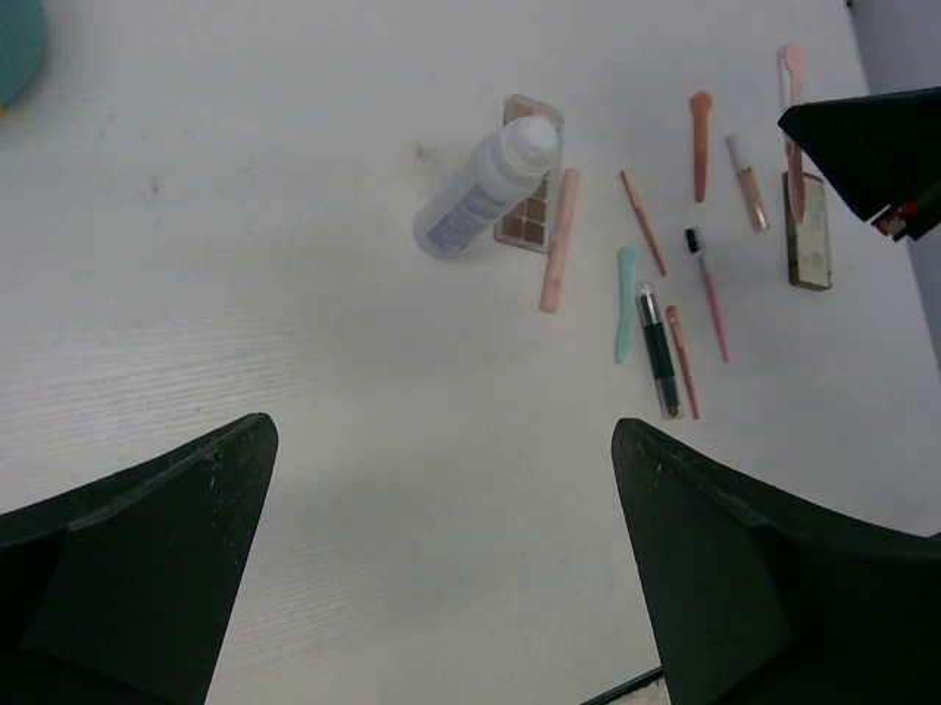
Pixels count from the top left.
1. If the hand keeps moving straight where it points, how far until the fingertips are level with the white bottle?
approx. 20.0 cm
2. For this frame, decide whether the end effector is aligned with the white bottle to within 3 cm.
no
